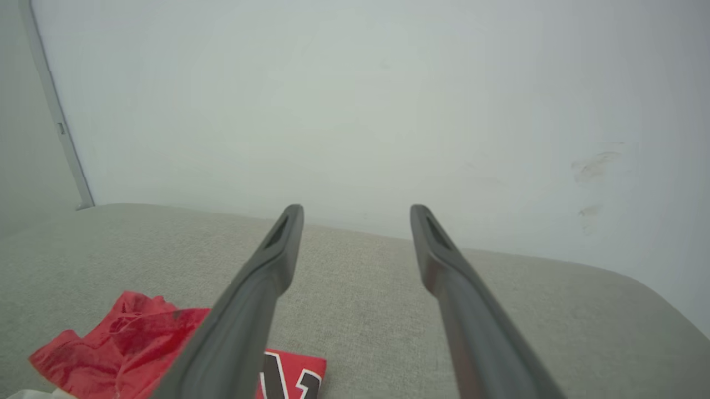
Q: How far back from pixel 528,279 is pixel 583,39 along the optical axis? Use centimeters.
A: 8.7 centimeters
Q: Does the garment at 128,344 lie farther from the camera than pixel 353,180? Yes or no?
A: No
Q: Which of these is closer to the viewer: pixel 421,210 or pixel 529,148?
A: Pixel 421,210
Q: Pixel 487,187 is how far from the camera? Use centimeters.
A: 57.6 centimeters
Q: Give the 3D distance separating the garment at 128,344 and pixel 353,180. Use centimeters.
A: 49.8 centimeters
Q: Give me the range from the camera to pixel 264,284. Use centimeters.
A: 7.2 centimeters
